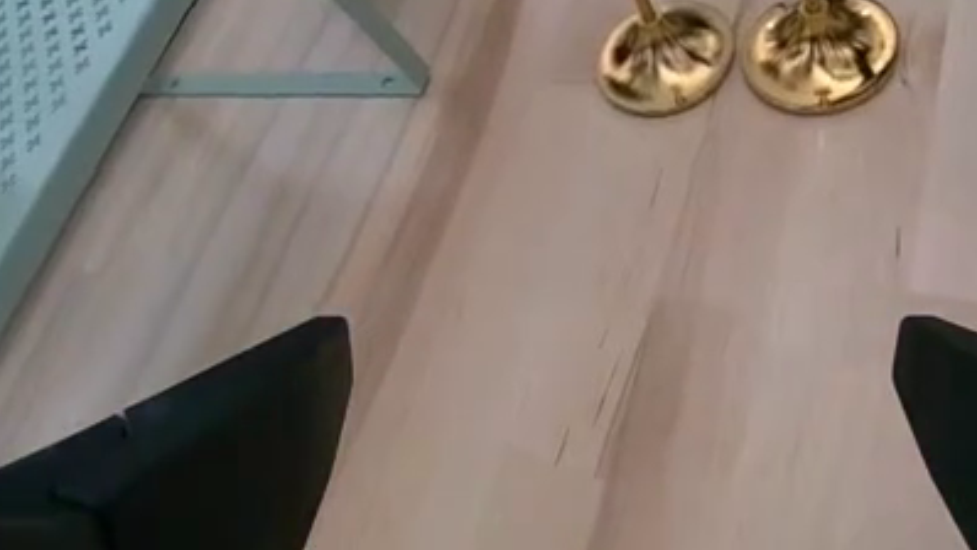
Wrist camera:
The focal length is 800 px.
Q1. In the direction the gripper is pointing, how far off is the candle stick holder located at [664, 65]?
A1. Approximately 27.5 centimetres

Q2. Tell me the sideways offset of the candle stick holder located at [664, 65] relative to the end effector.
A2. Right 3.8 centimetres

